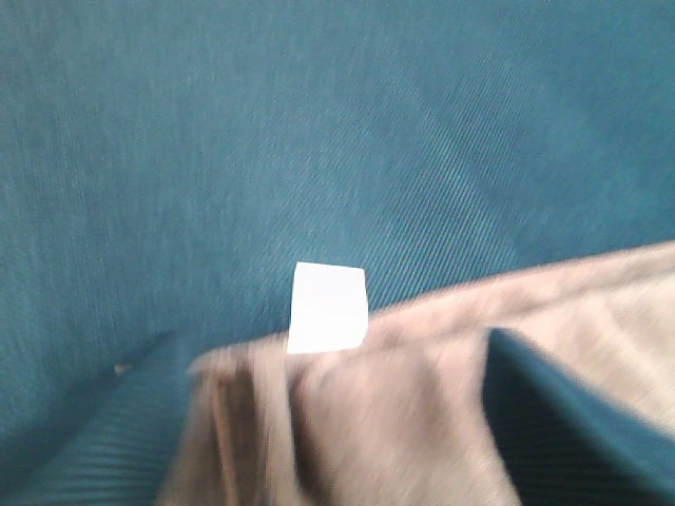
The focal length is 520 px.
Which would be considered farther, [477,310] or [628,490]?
[477,310]

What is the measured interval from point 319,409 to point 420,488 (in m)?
0.041

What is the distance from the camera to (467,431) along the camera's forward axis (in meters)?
0.182

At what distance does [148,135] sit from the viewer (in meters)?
0.216

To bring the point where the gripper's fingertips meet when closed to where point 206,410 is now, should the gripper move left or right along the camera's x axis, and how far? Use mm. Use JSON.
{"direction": "left", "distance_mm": 41}

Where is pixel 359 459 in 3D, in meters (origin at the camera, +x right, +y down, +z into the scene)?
(0.008, 0.074, 0.168)

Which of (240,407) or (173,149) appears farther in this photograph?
(173,149)

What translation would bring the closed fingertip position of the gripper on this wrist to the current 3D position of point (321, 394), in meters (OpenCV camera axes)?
(-0.005, 0.024, 0.056)

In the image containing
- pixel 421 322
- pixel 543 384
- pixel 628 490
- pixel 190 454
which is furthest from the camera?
pixel 421 322

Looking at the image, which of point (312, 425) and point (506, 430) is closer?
point (506, 430)

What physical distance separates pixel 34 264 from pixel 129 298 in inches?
1.35

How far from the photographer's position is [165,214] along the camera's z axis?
20.3 cm

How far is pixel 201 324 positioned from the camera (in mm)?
186

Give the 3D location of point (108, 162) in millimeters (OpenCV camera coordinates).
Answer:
(-89, -26, 206)

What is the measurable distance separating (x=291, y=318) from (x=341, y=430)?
0.044 m

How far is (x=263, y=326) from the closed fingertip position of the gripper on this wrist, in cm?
7.4

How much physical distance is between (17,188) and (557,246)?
0.230m

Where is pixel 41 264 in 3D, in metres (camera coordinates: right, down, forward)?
(-0.102, 0.012, 0.183)

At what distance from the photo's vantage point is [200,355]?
17.9cm

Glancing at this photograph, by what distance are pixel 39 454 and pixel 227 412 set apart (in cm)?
10.3

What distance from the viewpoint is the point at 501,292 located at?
0.224 m

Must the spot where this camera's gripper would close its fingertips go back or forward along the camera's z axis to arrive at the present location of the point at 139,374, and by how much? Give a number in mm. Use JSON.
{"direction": "back", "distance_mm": 26}

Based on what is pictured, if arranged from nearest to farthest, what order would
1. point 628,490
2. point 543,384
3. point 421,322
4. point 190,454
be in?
point 628,490 < point 543,384 < point 190,454 < point 421,322

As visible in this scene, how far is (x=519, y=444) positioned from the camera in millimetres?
103

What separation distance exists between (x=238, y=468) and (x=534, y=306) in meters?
0.138

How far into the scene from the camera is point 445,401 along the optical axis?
186 millimetres

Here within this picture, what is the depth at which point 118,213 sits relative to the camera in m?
0.199
